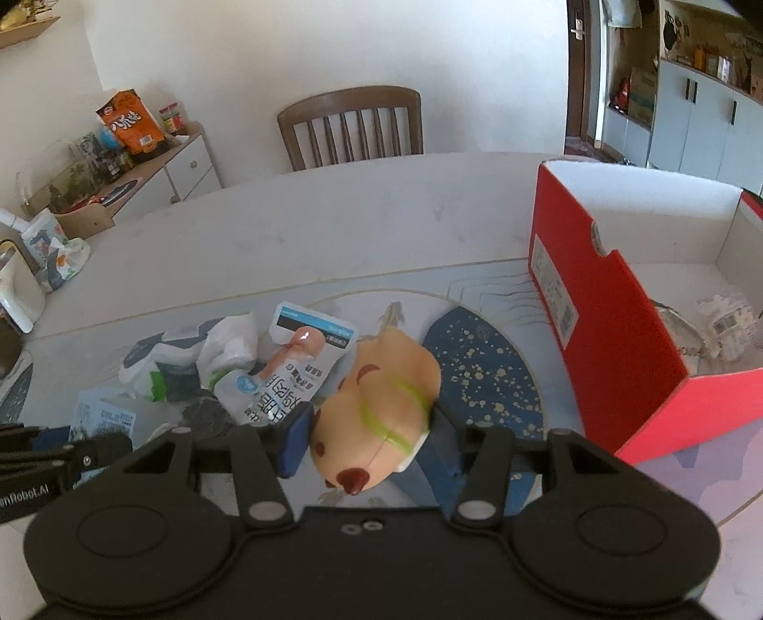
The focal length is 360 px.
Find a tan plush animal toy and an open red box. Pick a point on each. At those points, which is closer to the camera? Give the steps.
Tan plush animal toy: at (377, 410), depth ≈ 12.3 cm
Open red box: at (615, 325), depth ≈ 16.2 cm
Compare the depths: 12.3 < 16.2
Closer: tan plush animal toy
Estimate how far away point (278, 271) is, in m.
0.369
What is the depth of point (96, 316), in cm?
38.0
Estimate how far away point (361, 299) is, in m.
0.318
